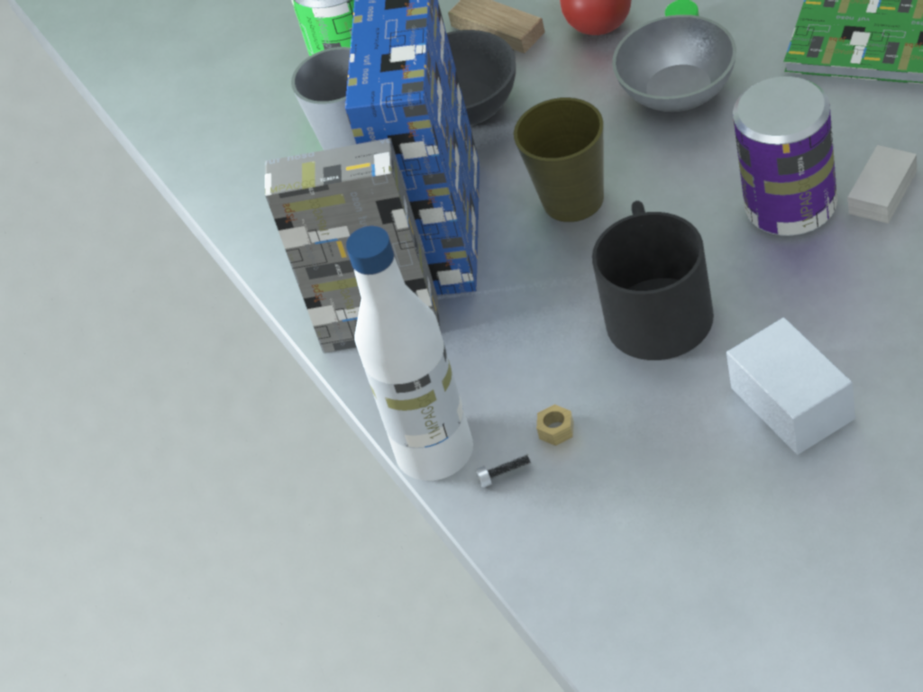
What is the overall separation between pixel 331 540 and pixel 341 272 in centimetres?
99.8

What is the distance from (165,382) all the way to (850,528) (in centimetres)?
147.2

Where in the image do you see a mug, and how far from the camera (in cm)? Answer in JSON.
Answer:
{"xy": [648, 266], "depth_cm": 165.4}

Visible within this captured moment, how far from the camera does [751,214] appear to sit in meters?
1.678

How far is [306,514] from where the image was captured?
260.1 centimetres

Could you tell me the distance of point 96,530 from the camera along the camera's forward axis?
2.649m

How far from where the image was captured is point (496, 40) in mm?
1831

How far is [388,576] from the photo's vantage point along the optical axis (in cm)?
251.7

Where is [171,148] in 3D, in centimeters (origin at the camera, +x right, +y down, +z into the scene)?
(-25.9, -17.7, 188.3)

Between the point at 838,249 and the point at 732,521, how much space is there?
271 millimetres

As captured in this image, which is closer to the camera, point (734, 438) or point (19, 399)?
point (734, 438)

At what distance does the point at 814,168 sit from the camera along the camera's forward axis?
1.620m

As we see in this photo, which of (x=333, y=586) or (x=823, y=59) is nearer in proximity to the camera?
(x=823, y=59)

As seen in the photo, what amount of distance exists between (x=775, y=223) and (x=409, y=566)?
3.223 feet

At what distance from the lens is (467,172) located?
1.717 meters

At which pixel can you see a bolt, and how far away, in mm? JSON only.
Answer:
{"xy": [500, 469], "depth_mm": 1562}

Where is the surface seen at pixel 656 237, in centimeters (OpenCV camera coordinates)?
(15.1, -8.4, 162.9)

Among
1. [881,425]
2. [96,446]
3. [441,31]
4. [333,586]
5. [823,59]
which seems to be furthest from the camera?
[96,446]

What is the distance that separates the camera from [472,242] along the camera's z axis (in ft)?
5.594
